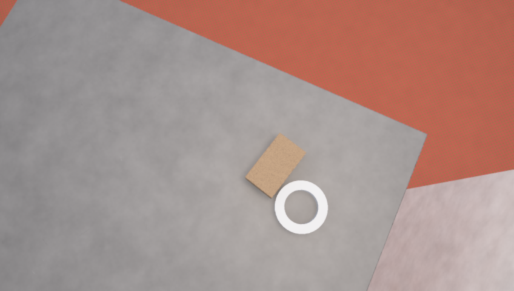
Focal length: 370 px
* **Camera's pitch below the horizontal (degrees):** 79
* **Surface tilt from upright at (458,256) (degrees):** 0
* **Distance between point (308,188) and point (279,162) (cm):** 9
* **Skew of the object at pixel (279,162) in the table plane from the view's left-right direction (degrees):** 52
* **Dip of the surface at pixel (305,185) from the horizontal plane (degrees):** 0
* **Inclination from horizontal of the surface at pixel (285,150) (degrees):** 0
